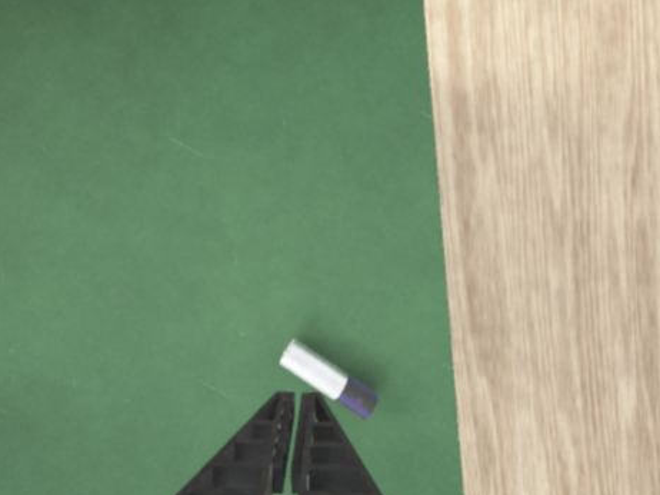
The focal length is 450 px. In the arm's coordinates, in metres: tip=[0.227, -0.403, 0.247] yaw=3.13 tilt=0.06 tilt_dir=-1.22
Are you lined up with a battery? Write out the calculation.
Battery: at (329, 379)
Where the gripper would land: (327, 261)
Error right in the image ~ 0.002 m
Error up in the image ~ -0.072 m
Image right, in the arm's axes = (cos(yaw), sin(yaw)) = (cos(3.13), sin(3.13)) = (-1.000, 0.012)
Image up, in the arm's axes = (-sin(yaw), cos(yaw)) = (-0.012, -1.000)
Move = error right * image right + error up * image up = 0.002 * (-1.000, 0.012) + (-0.072) * (-0.012, -1.000) = (-0.001, 0.072) m
Target = tip + move = (0.227, -0.403) + (-0.001, 0.072) = (0.226, -0.331) m
Length of the move = sqrt((-0.001)**2 + 0.072**2) = 0.072 m
Lined up (within 0.02 m)? 0.072 >= 0.02, so no
